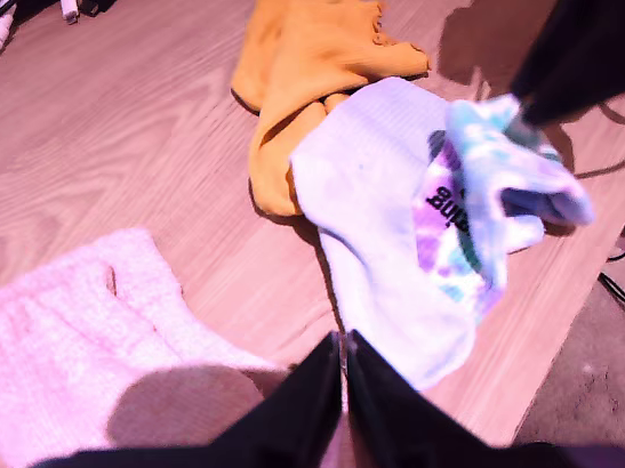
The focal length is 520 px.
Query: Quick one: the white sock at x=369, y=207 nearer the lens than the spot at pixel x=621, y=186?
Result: yes
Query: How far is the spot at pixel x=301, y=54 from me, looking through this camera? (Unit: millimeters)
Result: 327
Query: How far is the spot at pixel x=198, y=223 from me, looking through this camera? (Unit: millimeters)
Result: 314
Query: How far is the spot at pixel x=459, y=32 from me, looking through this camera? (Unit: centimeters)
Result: 41.0
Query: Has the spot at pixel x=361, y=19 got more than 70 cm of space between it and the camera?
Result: no
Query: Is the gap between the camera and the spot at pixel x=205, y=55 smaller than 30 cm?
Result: no
